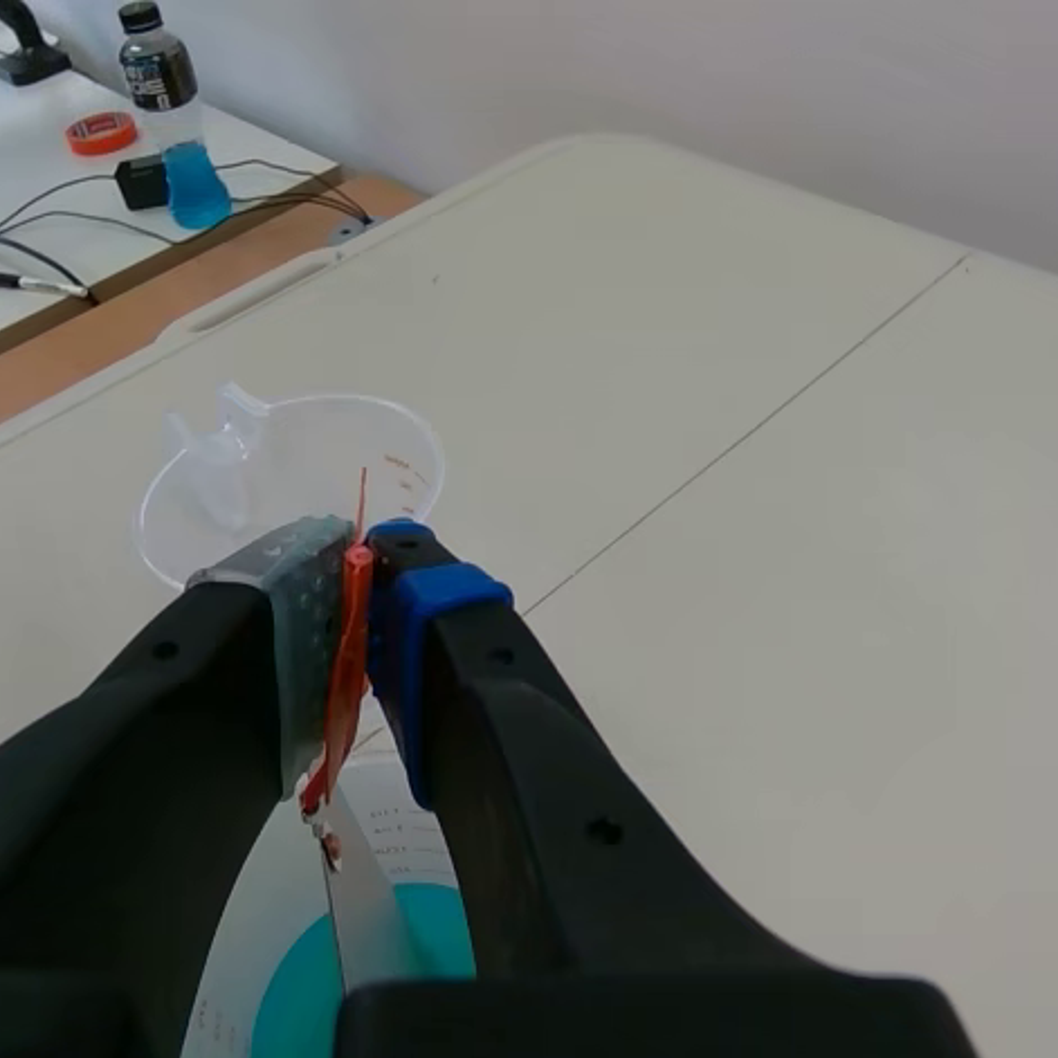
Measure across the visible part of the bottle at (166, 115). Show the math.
Real size: about 6.6 cm
Opposite edges: (140, 123), (199, 106)
Size in pixels = sqrt((199 - 140)^2 + (123 - 106)^2) = 61 px
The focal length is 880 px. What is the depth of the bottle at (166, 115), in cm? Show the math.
Distance = focal length * real size / size in pixels = 880 * 6.6 / 61 = 95.2 cm
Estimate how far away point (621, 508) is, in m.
0.365
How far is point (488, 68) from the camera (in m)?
0.839
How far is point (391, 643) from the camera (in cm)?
11.1
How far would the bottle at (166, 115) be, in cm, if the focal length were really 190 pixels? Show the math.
Distance = focal length * real size / size in pixels = 190 * 6.6 / 61 = 20.6 cm
